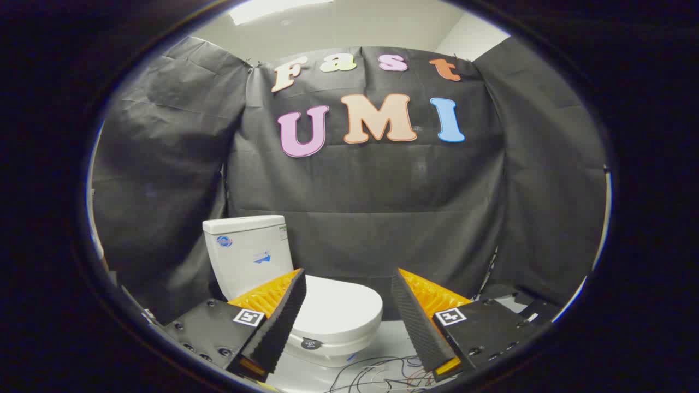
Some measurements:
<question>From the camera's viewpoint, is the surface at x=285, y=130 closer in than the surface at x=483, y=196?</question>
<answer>No</answer>
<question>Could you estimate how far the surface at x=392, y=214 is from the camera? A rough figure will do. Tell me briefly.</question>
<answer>79 cm from the camera.</answer>
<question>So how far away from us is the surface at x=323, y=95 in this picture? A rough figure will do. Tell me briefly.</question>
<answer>Estimated at 77 cm.</answer>
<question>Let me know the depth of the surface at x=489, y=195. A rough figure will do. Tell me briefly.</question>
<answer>I'd estimate 68 cm.</answer>
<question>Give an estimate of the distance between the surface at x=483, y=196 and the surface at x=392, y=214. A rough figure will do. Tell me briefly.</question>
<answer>approx 46 cm</answer>
